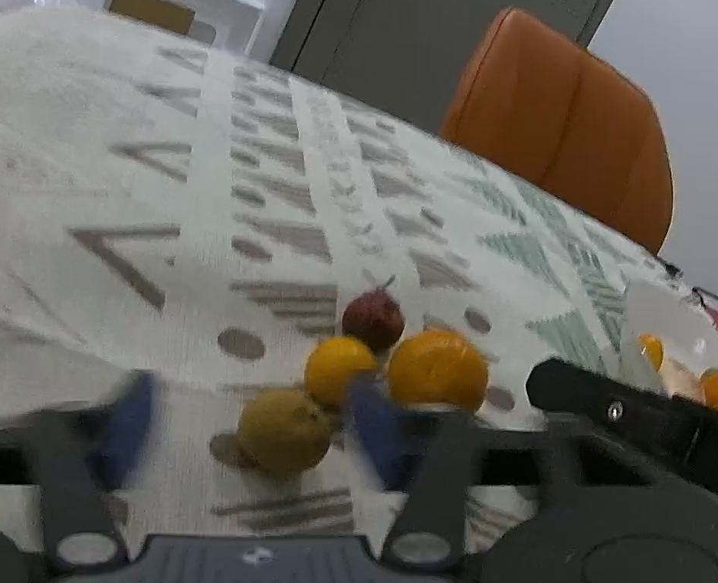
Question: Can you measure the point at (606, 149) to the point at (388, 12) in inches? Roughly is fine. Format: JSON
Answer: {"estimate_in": 38}

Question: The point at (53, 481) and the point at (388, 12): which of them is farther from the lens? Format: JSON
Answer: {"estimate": "point at (388, 12)"}

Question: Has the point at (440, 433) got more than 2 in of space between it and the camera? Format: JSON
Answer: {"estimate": true}

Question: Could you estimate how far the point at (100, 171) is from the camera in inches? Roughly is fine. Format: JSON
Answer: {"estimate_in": 9}

